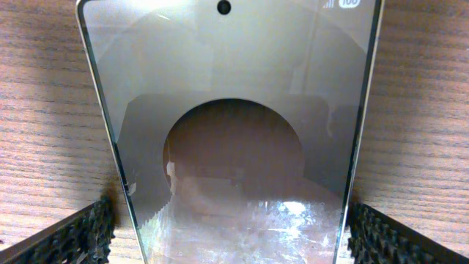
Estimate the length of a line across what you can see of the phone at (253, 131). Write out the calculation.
True size ~ 8.6 cm
Edge pixels: (107, 131), (360, 131)
Apparent size = 360 - 107 = 253 px
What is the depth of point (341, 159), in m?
0.083
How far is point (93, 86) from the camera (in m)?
0.076
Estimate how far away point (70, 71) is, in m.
0.074
